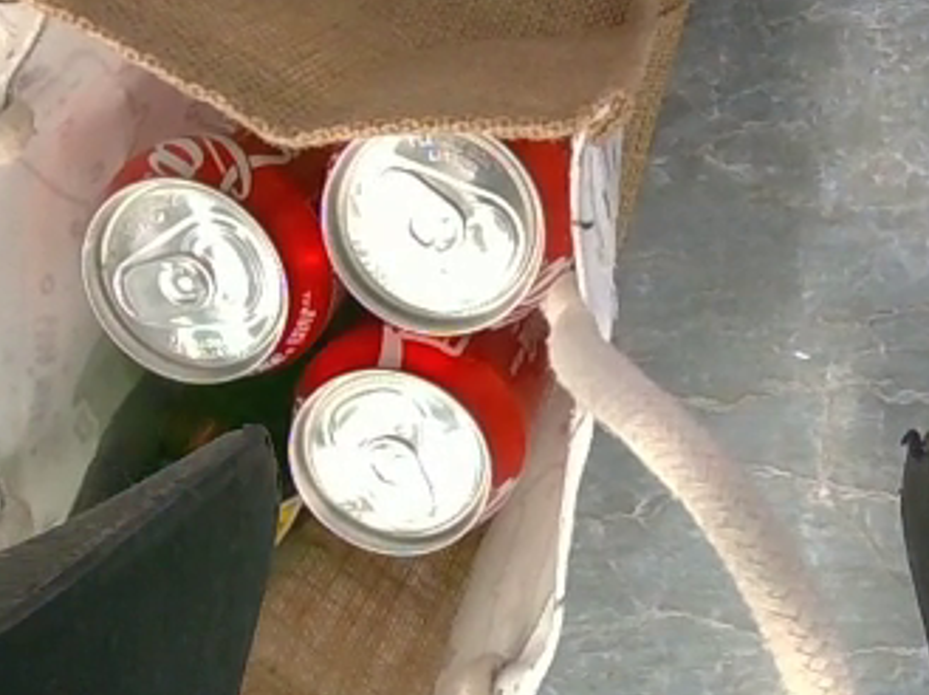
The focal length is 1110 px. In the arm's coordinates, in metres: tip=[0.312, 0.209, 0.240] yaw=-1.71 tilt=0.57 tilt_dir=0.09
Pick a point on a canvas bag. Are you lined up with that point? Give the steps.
Canvas bag: pixel (120, 29)
Going straight down, the gripper lands at: (608, 399)
Error right in the image ≈ -0.103 m
Error up in the image ≈ 0.052 m
Image right, in the arm's axes = (cos(yaw), sin(yaw)) = (cos(-1.71), sin(-1.71)) = (-0.139, -0.990)
Image up, in the arm's axes = (-sin(yaw), cos(yaw)) = (0.990, -0.139)
Move = error right * image right + error up * image up = -0.103 * (-0.139, -0.990) + 0.052 * (0.990, -0.139) = (0.066, 0.095) m
Goal = tip + move = (0.312, 0.209) + (0.066, 0.095) = (0.378, 0.304) m
Distance to move = sqrt(0.066^2 + 0.095^2) = 0.116 m
Lined up (within 0.02 m)? 0.116 >= 0.02, so no
